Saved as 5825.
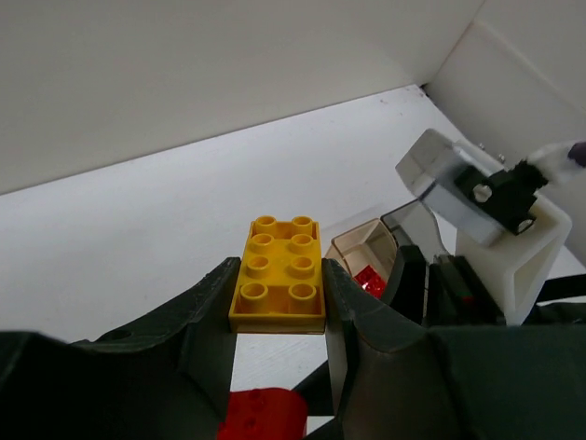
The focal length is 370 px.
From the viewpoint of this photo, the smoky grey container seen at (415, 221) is 52.9 cm away.
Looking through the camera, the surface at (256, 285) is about 12.3 cm away.
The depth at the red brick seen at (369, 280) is 44.9 cm.
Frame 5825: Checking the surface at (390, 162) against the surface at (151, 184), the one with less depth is the surface at (151, 184).
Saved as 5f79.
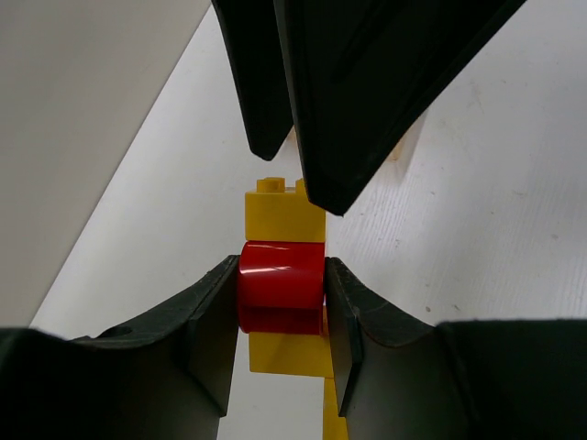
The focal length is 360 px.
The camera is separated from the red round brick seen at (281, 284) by 12.8 cm.
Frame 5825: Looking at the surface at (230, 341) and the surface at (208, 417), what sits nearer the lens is the surface at (208, 417).
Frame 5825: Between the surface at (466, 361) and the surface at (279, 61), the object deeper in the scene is the surface at (279, 61).
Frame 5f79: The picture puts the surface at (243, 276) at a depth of 12.9 cm.
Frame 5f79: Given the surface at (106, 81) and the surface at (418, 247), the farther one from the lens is the surface at (106, 81).
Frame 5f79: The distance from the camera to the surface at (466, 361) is 3.1 cm.
